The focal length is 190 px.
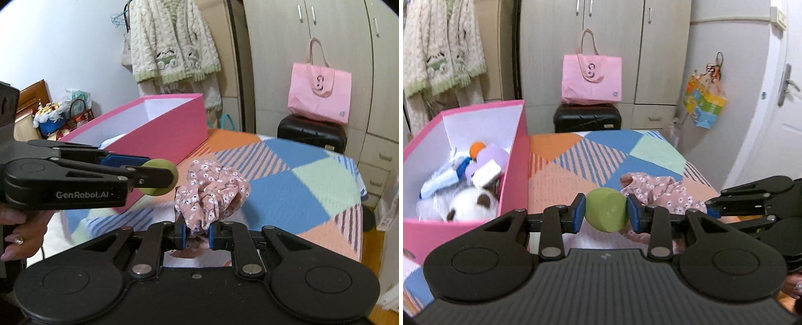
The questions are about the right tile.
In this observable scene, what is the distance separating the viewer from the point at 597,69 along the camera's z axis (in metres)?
0.917

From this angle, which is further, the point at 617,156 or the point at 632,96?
the point at 632,96

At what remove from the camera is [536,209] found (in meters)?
0.255

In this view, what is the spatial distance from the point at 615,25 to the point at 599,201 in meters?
1.059

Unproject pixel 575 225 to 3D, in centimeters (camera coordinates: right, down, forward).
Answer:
(-1.7, 4.2, 10.5)

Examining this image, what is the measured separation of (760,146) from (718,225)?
0.979 metres

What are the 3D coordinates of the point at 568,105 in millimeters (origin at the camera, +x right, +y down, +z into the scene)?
(-198, -269, 999)

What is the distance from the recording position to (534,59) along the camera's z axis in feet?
2.924

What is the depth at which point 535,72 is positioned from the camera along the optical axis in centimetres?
93.2

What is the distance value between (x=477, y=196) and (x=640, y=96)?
1.142 m

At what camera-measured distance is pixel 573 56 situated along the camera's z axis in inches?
35.05

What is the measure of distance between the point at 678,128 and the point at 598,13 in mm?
929

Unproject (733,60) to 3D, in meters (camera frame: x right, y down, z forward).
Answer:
(0.641, -0.462, 0.666)

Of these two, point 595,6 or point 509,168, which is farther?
point 595,6

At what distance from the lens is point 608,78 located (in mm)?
933

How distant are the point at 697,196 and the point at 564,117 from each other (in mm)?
766

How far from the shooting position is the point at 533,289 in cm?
3.9

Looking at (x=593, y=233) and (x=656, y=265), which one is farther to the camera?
(x=593, y=233)

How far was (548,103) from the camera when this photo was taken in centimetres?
104.9

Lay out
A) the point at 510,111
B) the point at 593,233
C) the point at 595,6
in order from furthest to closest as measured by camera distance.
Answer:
1. the point at 595,6
2. the point at 510,111
3. the point at 593,233

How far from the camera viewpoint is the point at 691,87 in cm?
93.1

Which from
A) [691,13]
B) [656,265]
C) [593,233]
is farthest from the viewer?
[691,13]

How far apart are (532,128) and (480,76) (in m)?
0.520
